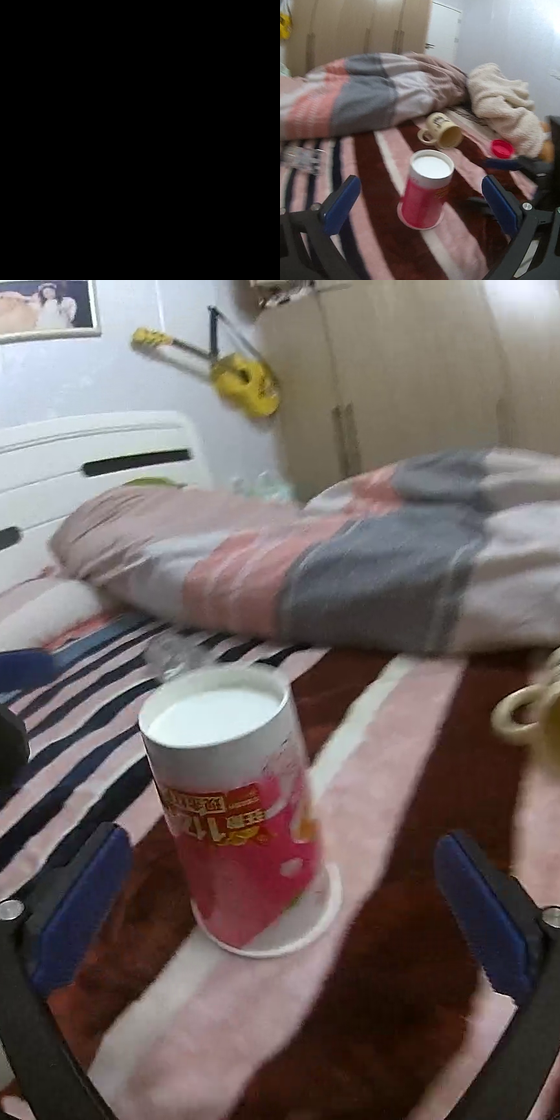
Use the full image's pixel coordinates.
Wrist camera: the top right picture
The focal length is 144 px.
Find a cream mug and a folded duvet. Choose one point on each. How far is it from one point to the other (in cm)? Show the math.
Cream mug: at (442, 130), depth: about 38.4 cm
Folded duvet: at (347, 97), depth: about 39.9 cm
Difference across the image: about 30.8 cm
Depth difference = 39.9 - 38.4 = 1.5 cm
Straight-line distance = sqrt(difference across the image^2 + depth difference^2) = sqrt(30.8^2 + 1.5^2) = 30.8 cm
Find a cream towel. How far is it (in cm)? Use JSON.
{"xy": [503, 99], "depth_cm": 48.1}
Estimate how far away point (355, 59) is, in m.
0.629
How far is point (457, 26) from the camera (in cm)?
239.8
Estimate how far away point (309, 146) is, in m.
0.342
